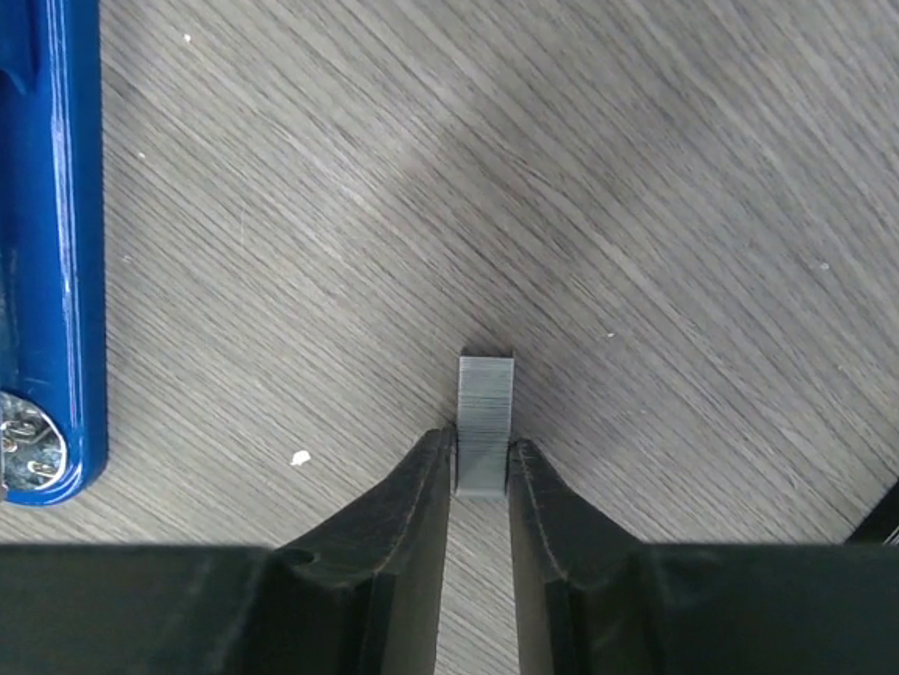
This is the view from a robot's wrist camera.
- Does the end effector need a leftward or rightward shift to align with the blue stapler located at x=47, y=435?
- left
- Give me the range from the camera to the blue stapler located at x=47, y=435. (in cm) Say it as you would aloud.
- fifteen centimetres
